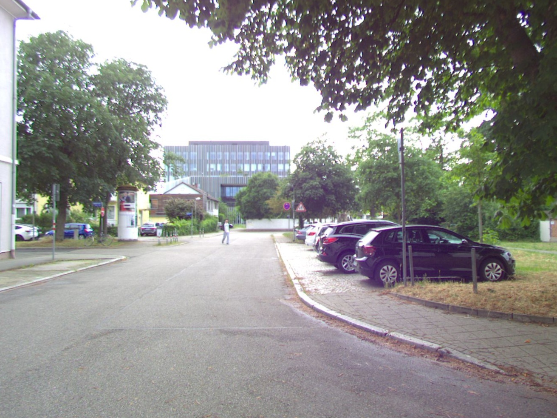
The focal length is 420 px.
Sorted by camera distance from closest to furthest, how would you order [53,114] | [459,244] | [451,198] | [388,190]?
[459,244], [388,190], [53,114], [451,198]

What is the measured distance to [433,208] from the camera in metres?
37.7

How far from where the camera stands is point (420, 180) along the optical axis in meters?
24.9

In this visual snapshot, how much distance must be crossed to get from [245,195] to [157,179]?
41.6 m

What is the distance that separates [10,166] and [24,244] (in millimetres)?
13418

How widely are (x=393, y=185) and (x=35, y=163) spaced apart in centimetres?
2116

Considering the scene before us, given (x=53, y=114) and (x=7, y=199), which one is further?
(x=53, y=114)

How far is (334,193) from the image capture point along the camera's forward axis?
34.6 metres

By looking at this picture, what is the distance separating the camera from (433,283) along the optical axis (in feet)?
30.2

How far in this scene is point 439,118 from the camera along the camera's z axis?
36.9 feet

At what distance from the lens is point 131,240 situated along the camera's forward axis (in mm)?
31964

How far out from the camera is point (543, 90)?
5334 millimetres

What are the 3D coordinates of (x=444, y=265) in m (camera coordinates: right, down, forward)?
(3.97, 1.32, 9.96)

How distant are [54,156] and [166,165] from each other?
1156cm

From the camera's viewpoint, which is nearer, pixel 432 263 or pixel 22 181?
pixel 432 263

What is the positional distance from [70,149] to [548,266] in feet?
90.6

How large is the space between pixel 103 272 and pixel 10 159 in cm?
777

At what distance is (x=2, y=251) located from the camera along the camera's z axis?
17.4 metres

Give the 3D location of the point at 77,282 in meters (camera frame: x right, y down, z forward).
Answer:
(-5.25, 1.89, 11.32)

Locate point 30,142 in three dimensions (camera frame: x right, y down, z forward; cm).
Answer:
(-1430, -371, 2514)

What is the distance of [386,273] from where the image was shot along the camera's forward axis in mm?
9954

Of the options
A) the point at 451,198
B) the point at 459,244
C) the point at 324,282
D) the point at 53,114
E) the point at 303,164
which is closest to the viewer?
the point at 459,244

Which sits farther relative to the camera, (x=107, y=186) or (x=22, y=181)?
(x=107, y=186)
